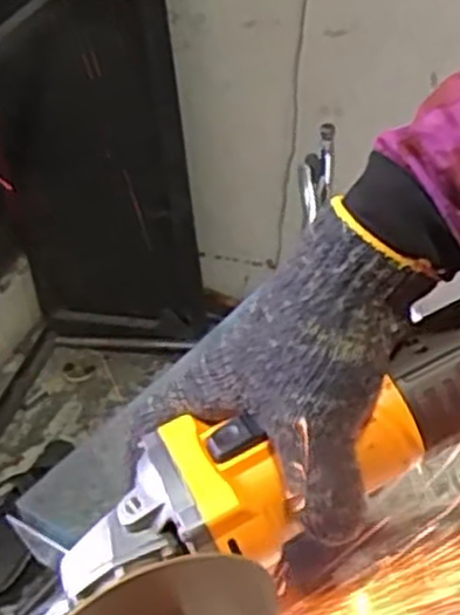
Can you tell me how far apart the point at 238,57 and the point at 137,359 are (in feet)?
2.117

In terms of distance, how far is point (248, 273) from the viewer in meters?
1.770

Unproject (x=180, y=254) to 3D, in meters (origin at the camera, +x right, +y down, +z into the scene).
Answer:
(-0.093, -0.101, 1.656)

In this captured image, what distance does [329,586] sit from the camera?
426 mm

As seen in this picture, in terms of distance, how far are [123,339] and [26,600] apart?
1.876 feet

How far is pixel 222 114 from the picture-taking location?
1.545 metres

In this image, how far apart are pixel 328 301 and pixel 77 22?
1.016m

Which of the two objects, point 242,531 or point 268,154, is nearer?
point 242,531

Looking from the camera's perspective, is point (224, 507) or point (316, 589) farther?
point (316, 589)

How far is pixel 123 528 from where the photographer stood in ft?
1.198

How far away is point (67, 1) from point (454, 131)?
104.7cm

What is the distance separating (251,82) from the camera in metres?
1.479

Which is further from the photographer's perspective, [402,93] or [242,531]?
[402,93]

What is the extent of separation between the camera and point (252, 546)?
369mm

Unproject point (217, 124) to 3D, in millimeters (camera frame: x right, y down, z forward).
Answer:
(-23, -331, 1561)

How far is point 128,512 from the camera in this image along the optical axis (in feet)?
1.201

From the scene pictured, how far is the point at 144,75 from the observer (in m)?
1.329

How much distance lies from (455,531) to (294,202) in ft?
3.549

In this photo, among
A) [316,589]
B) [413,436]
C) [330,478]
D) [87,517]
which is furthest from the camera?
[87,517]

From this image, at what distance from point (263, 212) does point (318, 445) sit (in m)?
1.357

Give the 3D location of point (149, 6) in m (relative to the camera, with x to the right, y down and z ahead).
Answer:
(-0.121, -0.451, 1.290)

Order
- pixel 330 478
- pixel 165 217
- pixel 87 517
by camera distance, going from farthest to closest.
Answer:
pixel 165 217
pixel 87 517
pixel 330 478

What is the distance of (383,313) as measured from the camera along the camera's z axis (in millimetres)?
363
